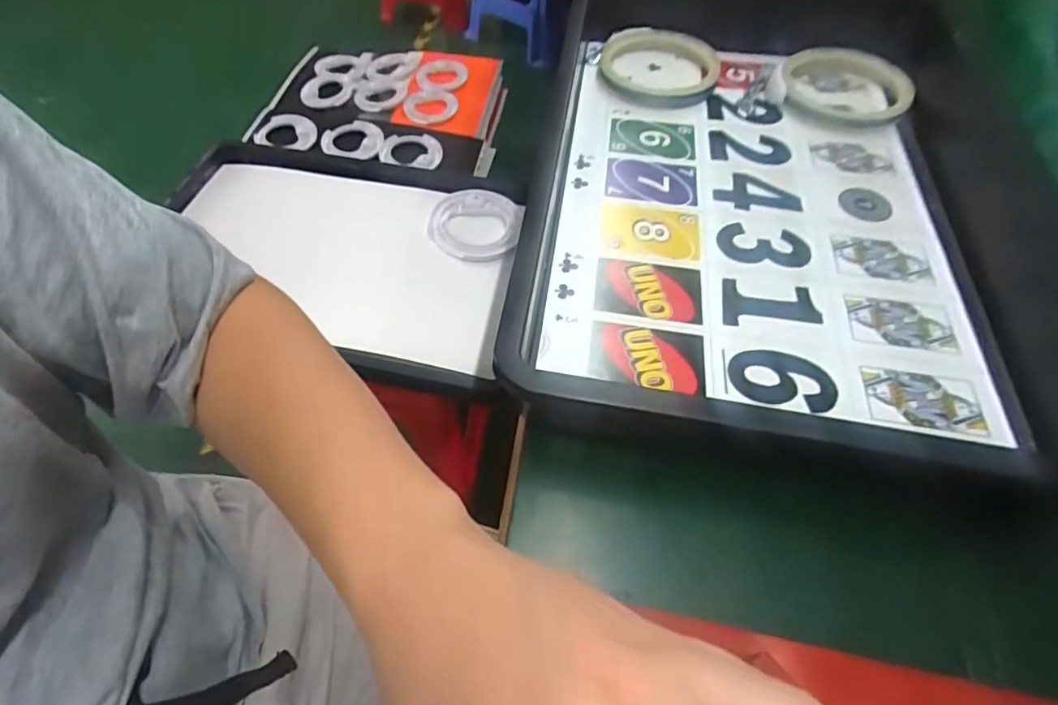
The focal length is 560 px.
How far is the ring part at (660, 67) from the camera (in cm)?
61.0
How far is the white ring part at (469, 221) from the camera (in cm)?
81.8
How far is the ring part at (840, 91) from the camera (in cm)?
57.5
